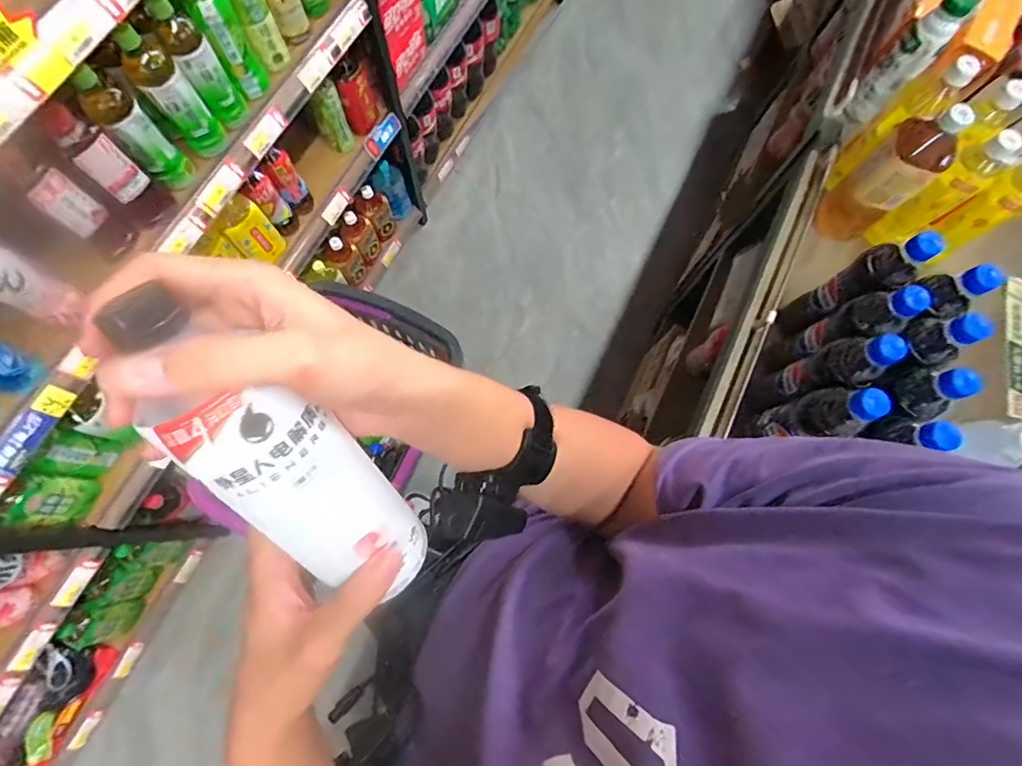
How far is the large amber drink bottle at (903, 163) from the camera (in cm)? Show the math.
Edges: (825, 237), (967, 105)
Real size ≈ 28.0 cm
Apparent size = sqrt((967 - 825)^2 + (237 - 105)^2) = 194 px
Focal length ≈ 480 px
Depth = focal length * real size / apparent size = 480 * 28.0 / 194 = 69.3 cm
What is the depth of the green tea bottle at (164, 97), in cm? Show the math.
Edges: (114, 30), (222, 150)
Real size ≈ 25.3 cm
Apparent size = sqrt((222 - 114)^2 + (150 - 30)^2) = 161 px
Depth = focal length * real size / apparent size = 480 * 25.3 / 161 = 75.4 cm
